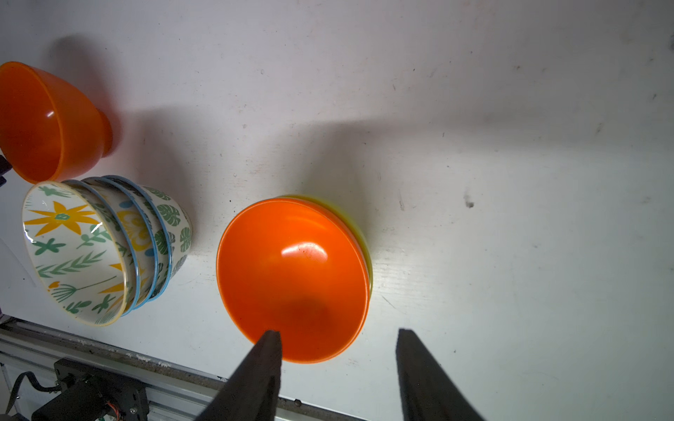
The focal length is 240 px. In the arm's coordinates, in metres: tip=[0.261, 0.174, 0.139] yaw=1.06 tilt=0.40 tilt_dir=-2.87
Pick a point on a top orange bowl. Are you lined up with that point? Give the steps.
Top orange bowl: pixel (293, 279)
Where the gripper would land: (364, 278)
Gap right in the image ≈ -0.069 m
Gap up in the image ≈ -0.030 m
Image right, in the arm's axes = (cos(yaw), sin(yaw)) = (cos(1.06), sin(1.06)) = (0.489, 0.872)
Image up, in the arm's axes = (-sin(yaw), cos(yaw)) = (-0.872, 0.489)
Move = gap right × image right + gap up × image up = -0.069 × (0.489, 0.872) + (-0.030) × (-0.872, 0.489) = (-0.008, -0.075) m
New position = tip + move = (0.261, 0.174) + (-0.008, -0.075) = (0.253, 0.099) m
Length of the move = √((-0.008)² + (-0.075)²) = 0.075 m
Lined up (within 0.02 m)? 0.075 ≥ 0.02, so no
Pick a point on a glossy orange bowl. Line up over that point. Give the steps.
Glossy orange bowl: pixel (78, 129)
Where the gripper would land: (364, 278)
Gap right in the image ≈ -0.294 m
Gap up in the image ≈ 0.093 m
Image right, in the arm's axes = (cos(yaw), sin(yaw)) = (cos(1.06), sin(1.06)) = (0.489, 0.872)
Image up, in the arm's axes = (-sin(yaw), cos(yaw)) = (-0.872, 0.489)
Move = gap right × image right + gap up × image up = -0.294 × (0.489, 0.872) + 0.093 × (-0.872, 0.489) = (-0.225, -0.211) m
New position = tip + move = (0.261, 0.174) + (-0.225, -0.211) = (0.036, -0.037) m
Length of the move = √((-0.225)² + (-0.211)²) = 0.308 m
Lined up already (within 0.02 m)? 0.308 ≥ 0.02, so no
